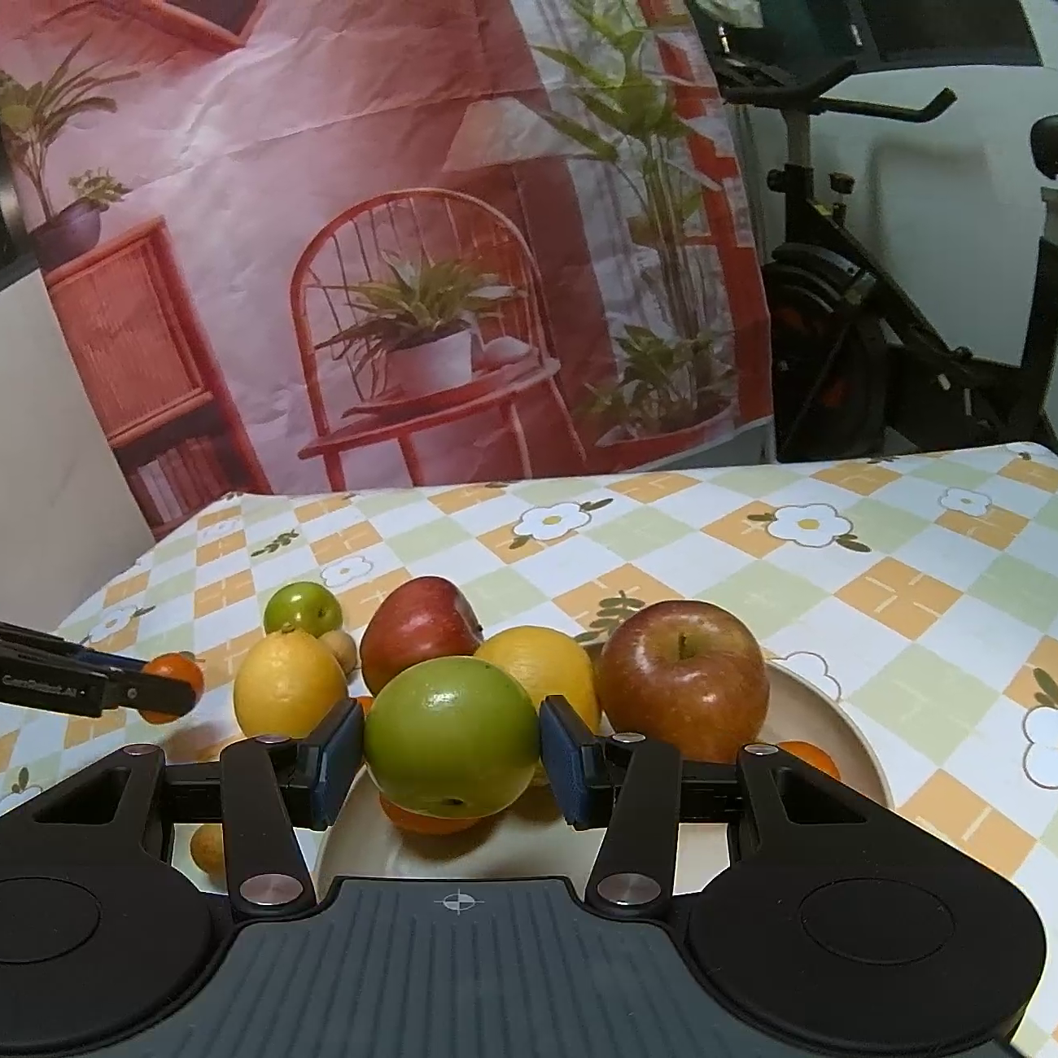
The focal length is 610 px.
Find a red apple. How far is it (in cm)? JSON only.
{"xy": [680, 674], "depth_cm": 18.7}
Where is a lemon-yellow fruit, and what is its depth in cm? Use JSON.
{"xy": [291, 681], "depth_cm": 26.0}
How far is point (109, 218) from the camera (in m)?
0.679
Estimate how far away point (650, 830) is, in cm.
6.9
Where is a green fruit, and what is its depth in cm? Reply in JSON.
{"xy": [449, 747], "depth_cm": 12.4}
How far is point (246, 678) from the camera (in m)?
0.266
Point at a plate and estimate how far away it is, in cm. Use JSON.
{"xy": [522, 842], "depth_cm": 20.6}
